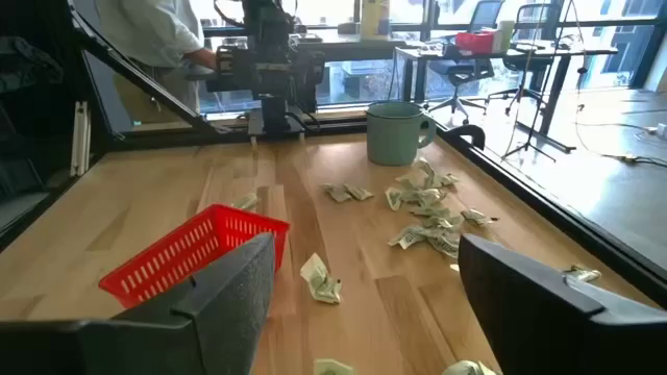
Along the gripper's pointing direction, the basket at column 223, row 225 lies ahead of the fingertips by 11.0 inches.
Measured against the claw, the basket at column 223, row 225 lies left.
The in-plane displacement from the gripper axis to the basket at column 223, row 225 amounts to 6.0 inches left and 5.2 inches down.
